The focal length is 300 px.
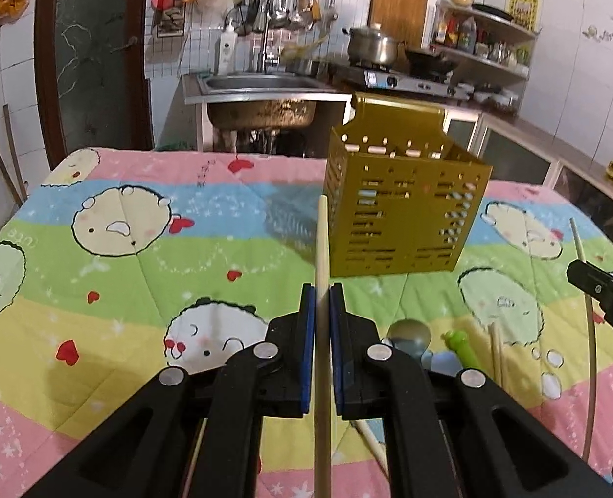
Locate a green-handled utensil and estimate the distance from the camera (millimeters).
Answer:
[460, 342], 235 millimeters

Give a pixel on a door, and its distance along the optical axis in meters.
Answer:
(92, 50), 0.937 meters

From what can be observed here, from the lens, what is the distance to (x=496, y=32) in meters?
1.350

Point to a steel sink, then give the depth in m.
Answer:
(262,96), 0.916 m

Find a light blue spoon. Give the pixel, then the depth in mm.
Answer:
(444,359), 222 mm

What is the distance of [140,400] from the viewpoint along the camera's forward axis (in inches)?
2.30

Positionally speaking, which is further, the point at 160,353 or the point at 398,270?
the point at 398,270

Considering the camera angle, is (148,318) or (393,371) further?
(148,318)

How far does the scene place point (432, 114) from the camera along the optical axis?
0.922ft

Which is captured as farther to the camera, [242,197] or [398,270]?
[242,197]

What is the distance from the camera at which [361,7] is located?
1274 mm

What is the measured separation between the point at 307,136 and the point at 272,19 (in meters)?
0.617

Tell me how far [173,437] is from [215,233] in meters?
0.289

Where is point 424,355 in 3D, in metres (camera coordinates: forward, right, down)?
(0.234, 0.099, 0.093)

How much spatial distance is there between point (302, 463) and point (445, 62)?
5.594ft

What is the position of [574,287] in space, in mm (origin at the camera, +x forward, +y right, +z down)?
(291, 364, 66)

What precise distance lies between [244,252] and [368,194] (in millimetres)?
141

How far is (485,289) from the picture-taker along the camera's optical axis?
29.5 centimetres

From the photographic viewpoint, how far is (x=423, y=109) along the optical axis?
0.278 m

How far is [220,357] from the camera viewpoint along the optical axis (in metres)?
0.220

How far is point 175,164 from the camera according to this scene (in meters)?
0.435

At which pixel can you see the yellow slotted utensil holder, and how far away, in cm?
(399,220), 26.8 cm

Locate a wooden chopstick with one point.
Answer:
[320,244]
